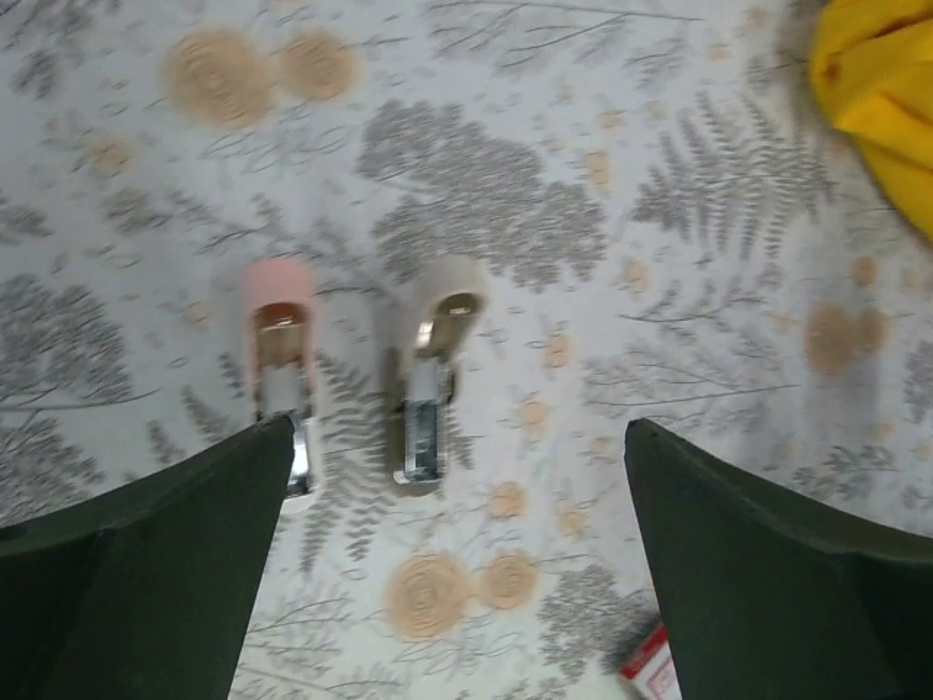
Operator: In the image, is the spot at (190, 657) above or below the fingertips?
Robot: In the image, the spot at (190, 657) is below the fingertips.
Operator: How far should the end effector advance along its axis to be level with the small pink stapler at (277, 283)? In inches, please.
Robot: Something like 1.8 in.
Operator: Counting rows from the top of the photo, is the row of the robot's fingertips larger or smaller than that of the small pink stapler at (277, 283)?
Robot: The row number is larger for the robot's fingertips.
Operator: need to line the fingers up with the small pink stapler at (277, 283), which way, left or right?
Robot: Hmm, left.
